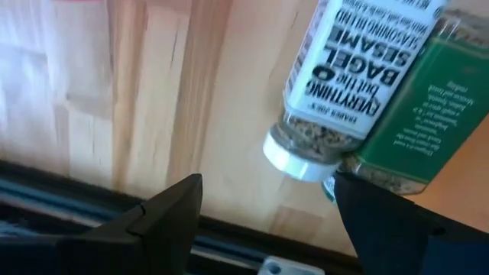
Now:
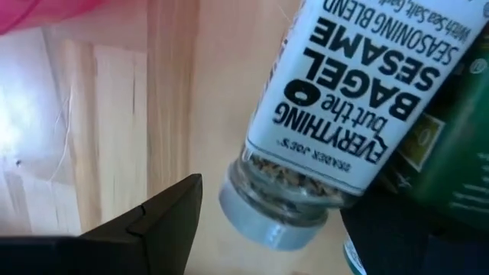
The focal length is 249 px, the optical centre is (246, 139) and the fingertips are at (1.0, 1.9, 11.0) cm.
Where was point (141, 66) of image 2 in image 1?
[184, 24]
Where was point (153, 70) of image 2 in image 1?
[192, 29]
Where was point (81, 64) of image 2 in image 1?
[134, 16]
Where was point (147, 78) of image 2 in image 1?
[187, 34]
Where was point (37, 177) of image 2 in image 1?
[81, 111]
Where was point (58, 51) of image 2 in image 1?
[117, 5]
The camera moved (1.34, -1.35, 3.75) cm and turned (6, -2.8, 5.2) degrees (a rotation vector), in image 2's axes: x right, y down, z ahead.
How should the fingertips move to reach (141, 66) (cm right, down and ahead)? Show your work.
Match in image 1: (184, 24)
Lens distortion: small
With the camera's turn undone = (184, 24) rotated by (-6, 2.8, -5.2) degrees = (190, 60)
Parallax in x = 190 - 141 = 49 px
Pixels from centre = 190 - 246 = -56 px
Depth = (focal length * move right - pixels from centre * move ahead) / parallax = (249 * 1.34 - (-56) * 3.75) / 49 = (333.66 - (-210)) / 49 = 543.66 / 49 = 11.1 cm
Right of the camera = (x - centre x) * depth / focal length = (141 - 246) * 11.1 / 249 = -4.7 cm
Down from the camera = (y - centre y) * depth / focal length = (66 - 139) * 11.1 / 249 = -3.3 cm
From the fingertips = (right, down, depth) - fingertips = (-4.7, -3.3, 11.1) - (1.0, 1.9, 11.0) = (-5.7, -5.2, 0.1) cm
Between the fingers? no
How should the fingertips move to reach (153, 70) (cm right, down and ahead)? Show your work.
Match in image 1: (192, 29)
Lens distortion: small
With the camera's turn undone = (192, 29) rotated by (-6, 2.8, -5.2) degrees = (198, 64)
Parallax in x = 198 - 153 = 45 px
Pixels from centre = 198 - 246 = -48 px
Depth = (focal length * move right - pixels from centre * move ahead) / parallax = (249 * 1.34 - (-48) * 3.75) / 45 = (333.66 - (-180)) / 45 = 513.66 / 45 = 11.4 cm
Right of the camera = (x - centre x) * depth / focal length = (153 - 246) * 11.4 / 249 = -4.3 cm
Down from the camera = (y - centre y) * depth / focal length = (70 - 139) * 11.4 / 249 = -3.2 cm
From the fingertips = (right, down, depth) - fingertips = (-4.3, -3.2, 11.4) - (1.0, 1.9, 11.0) = (-5.3, -5.1, 0.4) cm
Between the fingers? no
